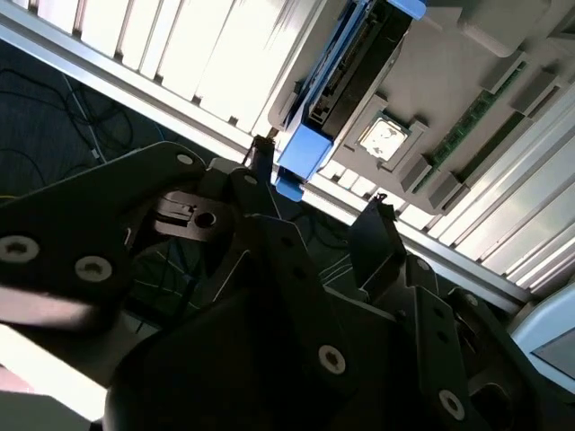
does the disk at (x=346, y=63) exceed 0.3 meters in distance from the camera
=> no
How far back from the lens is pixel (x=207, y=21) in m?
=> ~0.304 meters
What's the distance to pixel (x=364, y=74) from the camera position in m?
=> ~0.172 meters
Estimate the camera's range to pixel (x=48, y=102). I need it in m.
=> ~1.196 meters
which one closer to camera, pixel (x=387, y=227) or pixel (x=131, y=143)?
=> pixel (x=387, y=227)
